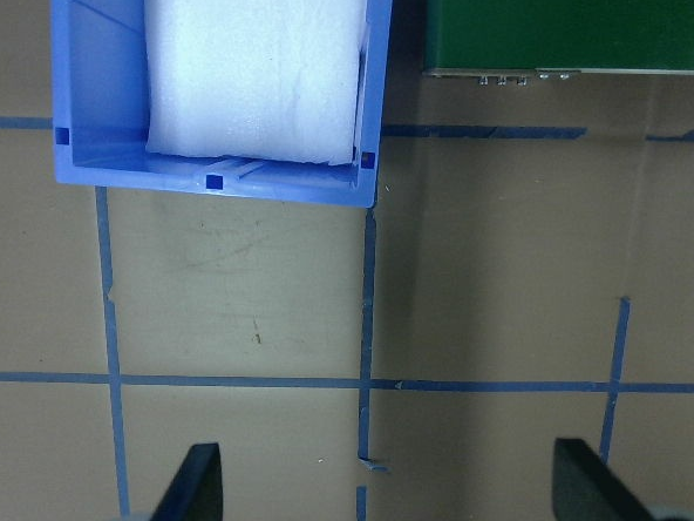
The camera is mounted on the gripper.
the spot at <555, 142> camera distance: 18.7 in
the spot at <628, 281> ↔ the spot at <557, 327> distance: 3.0 in
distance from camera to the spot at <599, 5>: 15.0 in
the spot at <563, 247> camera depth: 19.6 in
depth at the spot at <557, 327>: 20.3 in
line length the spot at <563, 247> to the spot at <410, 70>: 8.2 in
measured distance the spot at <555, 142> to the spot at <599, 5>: 4.8 in
